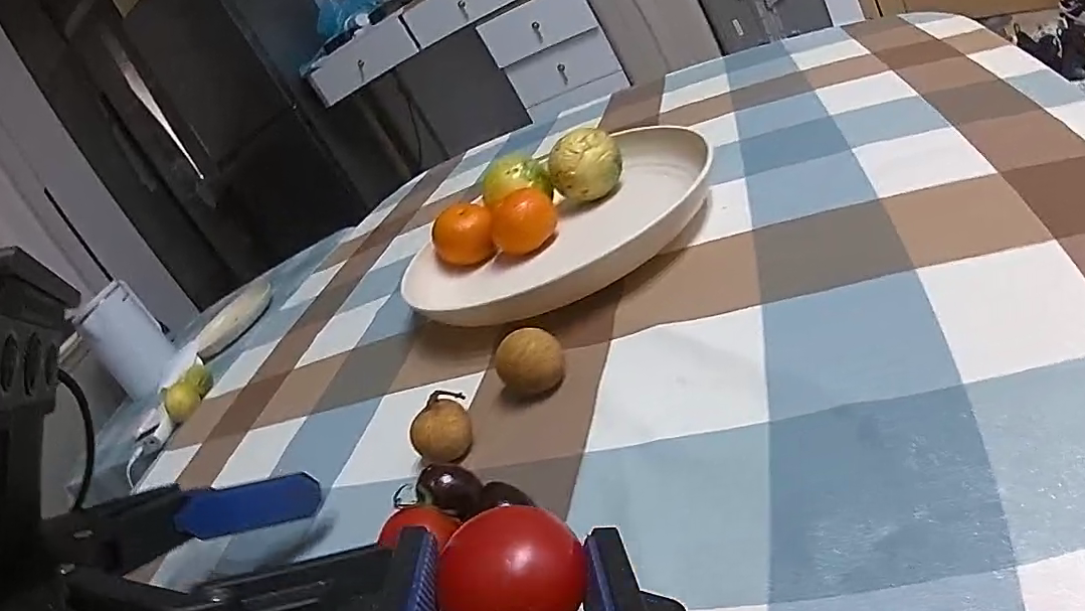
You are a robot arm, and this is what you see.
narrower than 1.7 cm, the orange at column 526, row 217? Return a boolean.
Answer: False
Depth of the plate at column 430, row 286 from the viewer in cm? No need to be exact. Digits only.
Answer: 38
